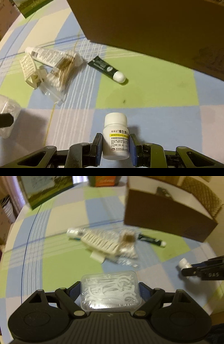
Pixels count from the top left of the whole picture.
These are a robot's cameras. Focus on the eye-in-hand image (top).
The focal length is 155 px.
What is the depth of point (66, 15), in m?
0.386
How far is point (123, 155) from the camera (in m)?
0.120
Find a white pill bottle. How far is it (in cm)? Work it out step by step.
Position in the image: (116, 136)
Edge pixels: (103, 136), (128, 136)
Size in the image = 128 - 103 = 25 px
Actual size ≈ 2.2 cm
Depth = focal length · actual size / size in the image = 155 · 2.2 / 25 = 13.6 cm
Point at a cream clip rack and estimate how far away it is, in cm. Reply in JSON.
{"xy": [30, 70], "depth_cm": 24.0}
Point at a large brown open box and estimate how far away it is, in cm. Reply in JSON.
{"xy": [174, 23], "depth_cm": 15.8}
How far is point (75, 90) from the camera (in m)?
0.246
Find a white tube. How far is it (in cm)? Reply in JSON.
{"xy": [43, 54], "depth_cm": 30.0}
